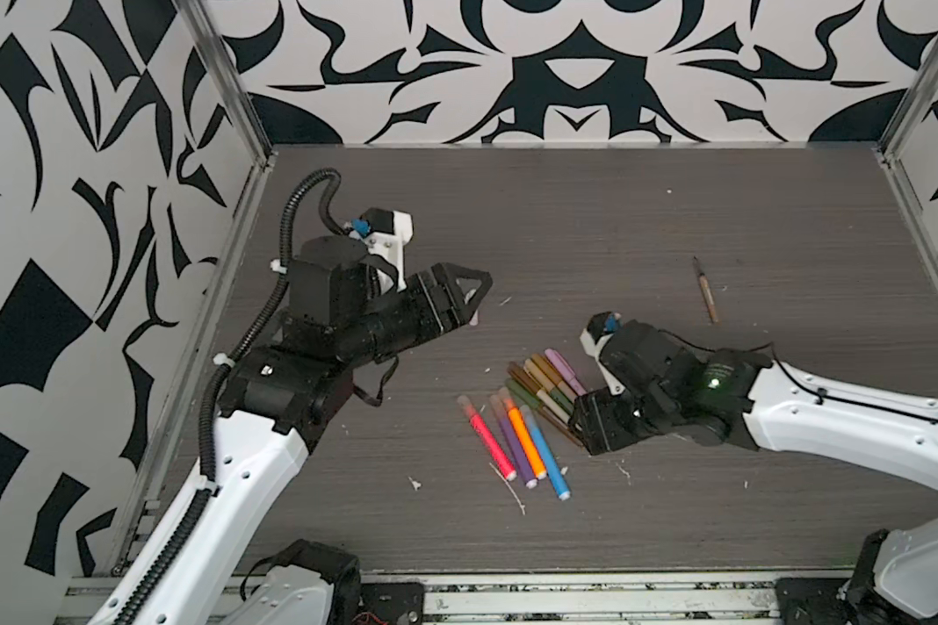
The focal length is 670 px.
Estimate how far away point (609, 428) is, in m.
0.72
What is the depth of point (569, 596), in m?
0.78
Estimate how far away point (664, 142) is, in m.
1.28
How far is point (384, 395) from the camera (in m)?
0.65
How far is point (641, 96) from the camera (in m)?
1.19
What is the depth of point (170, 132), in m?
1.00
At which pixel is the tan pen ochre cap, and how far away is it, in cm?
(706, 288), 103.0 cm
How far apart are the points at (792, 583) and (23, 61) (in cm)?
103.8
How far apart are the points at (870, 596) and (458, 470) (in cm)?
48.6
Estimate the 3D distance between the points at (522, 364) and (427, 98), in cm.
52.5
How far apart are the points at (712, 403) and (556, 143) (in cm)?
75.3
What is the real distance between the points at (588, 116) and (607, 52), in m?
0.15
